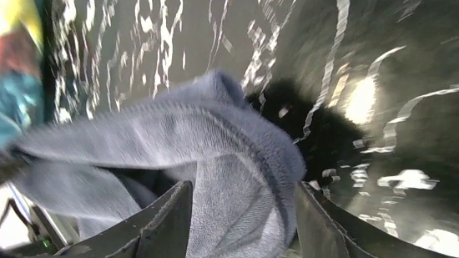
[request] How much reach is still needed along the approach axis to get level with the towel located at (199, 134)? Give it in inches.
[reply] Estimated 1.1 in.
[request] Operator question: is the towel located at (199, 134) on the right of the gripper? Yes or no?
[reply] no
